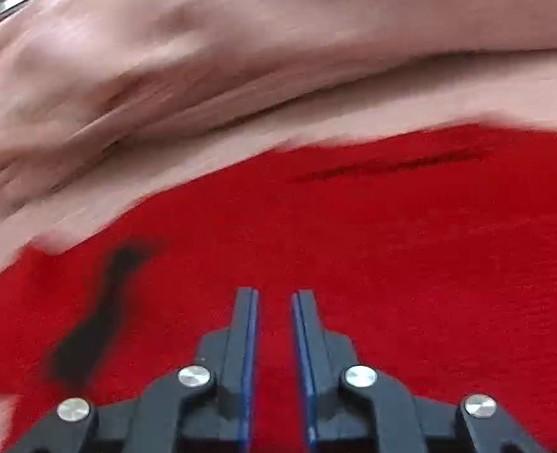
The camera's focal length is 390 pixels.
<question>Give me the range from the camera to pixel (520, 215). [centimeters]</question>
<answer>17.2 cm</answer>
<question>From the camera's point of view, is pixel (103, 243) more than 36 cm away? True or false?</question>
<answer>false</answer>
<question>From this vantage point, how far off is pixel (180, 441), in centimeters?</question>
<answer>6.3 cm</answer>
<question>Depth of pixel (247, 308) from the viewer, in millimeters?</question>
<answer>108 mm</answer>
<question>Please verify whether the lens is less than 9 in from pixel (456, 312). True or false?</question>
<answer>true</answer>
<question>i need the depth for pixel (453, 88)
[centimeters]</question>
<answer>27.2 cm</answer>
